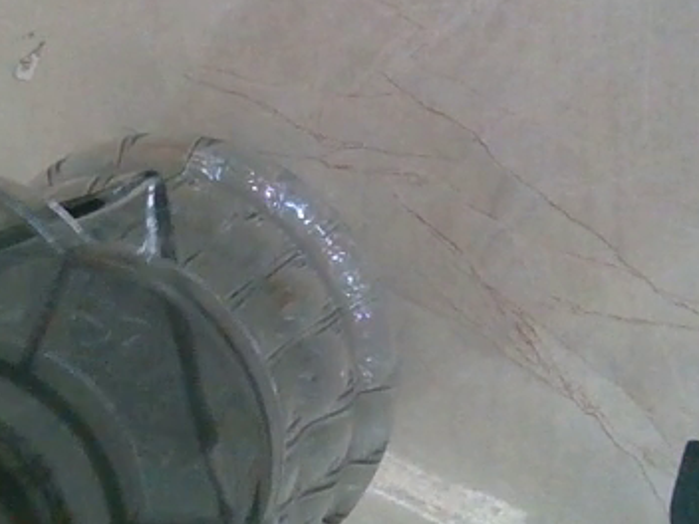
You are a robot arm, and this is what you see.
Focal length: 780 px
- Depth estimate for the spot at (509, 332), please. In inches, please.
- 7.8in
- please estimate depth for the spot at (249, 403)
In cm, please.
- 10.5cm
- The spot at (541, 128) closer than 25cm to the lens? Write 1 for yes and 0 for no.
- 1
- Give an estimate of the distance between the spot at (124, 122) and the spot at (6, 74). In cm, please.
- 3.6cm
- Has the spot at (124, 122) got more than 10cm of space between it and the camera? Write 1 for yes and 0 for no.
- 1
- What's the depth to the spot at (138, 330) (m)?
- 0.102m
